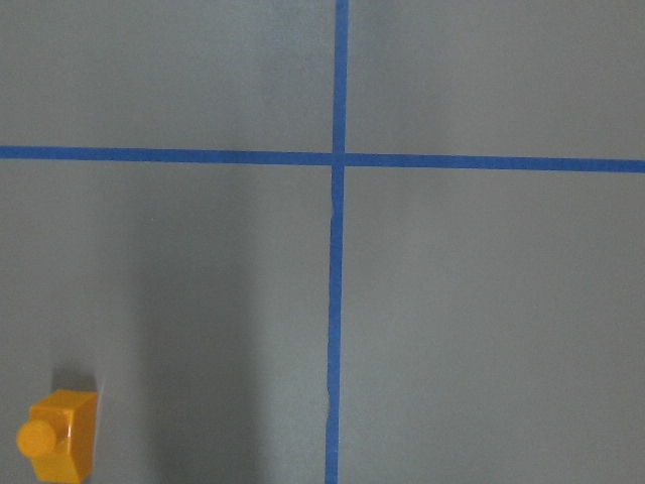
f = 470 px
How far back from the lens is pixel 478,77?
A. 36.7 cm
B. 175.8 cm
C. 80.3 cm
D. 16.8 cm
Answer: A
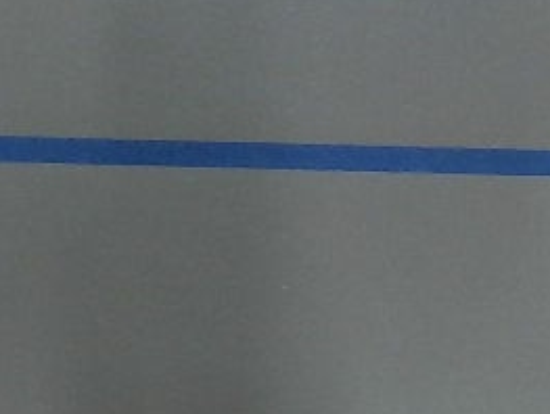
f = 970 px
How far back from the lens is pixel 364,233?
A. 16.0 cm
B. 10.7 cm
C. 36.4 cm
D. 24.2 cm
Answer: C
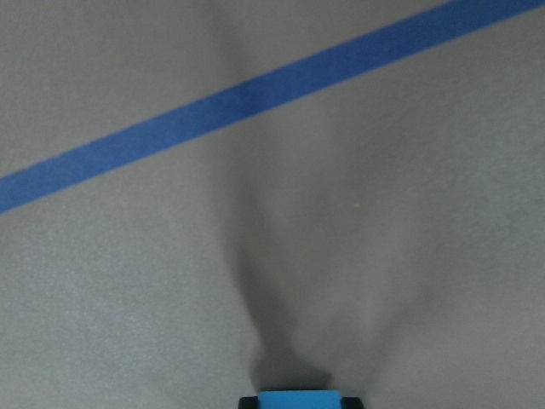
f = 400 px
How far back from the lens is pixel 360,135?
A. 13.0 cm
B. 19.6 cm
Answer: A
